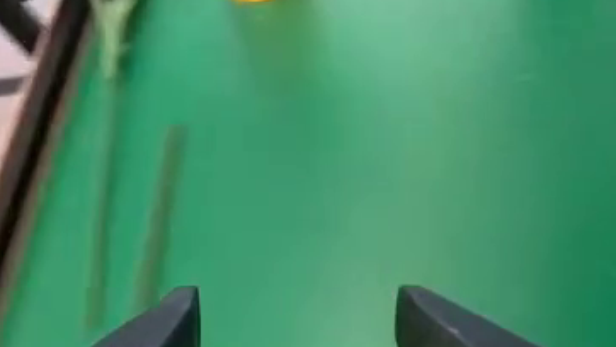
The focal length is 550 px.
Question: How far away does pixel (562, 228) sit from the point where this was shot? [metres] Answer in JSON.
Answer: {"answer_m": 0.270}

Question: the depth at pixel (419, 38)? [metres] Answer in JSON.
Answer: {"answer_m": 0.344}

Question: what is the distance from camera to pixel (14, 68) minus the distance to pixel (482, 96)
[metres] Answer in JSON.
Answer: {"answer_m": 1.473}

